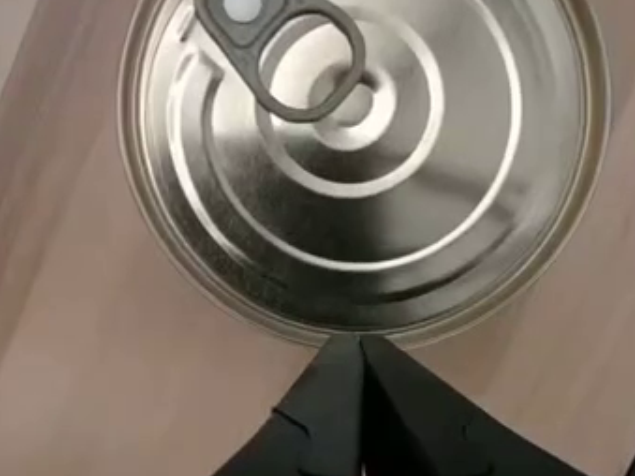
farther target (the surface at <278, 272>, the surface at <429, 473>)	surface at <278, 272>
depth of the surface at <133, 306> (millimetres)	158
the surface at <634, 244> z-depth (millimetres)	162
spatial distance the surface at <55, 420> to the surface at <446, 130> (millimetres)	128
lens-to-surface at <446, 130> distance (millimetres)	151
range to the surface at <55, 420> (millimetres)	160
